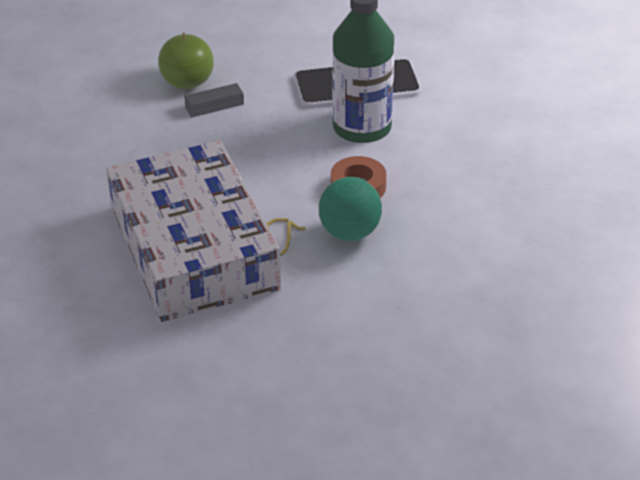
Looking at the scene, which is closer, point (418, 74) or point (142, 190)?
point (142, 190)

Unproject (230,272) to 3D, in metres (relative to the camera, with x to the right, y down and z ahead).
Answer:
(-0.088, 0.032, 1.497)

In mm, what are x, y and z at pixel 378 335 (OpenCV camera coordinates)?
(57, 94, 1491)

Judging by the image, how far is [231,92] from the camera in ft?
5.778

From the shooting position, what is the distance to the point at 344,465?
1369mm

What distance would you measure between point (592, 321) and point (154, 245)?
0.441 meters

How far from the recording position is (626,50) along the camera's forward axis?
1851mm

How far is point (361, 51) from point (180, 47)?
240 mm

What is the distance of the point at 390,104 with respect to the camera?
5.601ft

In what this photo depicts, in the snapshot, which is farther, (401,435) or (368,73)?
(368,73)

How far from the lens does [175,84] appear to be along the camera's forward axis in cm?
177.5

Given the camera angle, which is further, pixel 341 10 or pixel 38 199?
pixel 341 10

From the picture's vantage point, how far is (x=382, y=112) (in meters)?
1.699

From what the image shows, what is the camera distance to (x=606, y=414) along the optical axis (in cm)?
141.2

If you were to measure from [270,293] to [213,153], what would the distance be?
0.581 ft

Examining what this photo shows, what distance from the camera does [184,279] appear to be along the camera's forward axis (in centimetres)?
148.0

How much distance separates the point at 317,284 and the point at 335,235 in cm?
5.9
